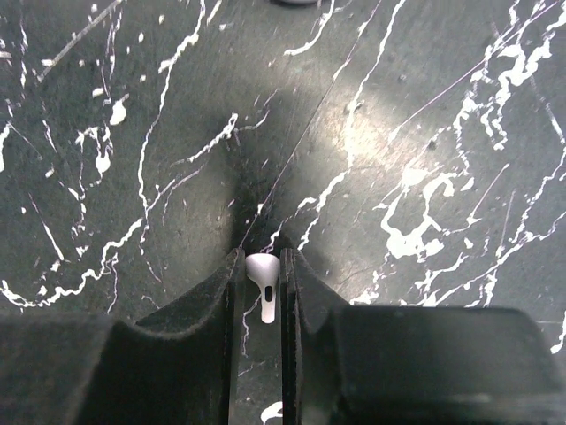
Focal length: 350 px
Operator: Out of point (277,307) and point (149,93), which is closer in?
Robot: point (149,93)
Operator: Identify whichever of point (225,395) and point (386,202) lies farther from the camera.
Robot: point (386,202)
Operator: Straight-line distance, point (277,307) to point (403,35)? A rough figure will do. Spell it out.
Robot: thirteen centimetres
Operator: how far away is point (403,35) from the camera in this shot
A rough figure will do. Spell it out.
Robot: thirteen centimetres
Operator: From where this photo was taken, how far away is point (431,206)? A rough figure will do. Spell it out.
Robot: fifteen centimetres
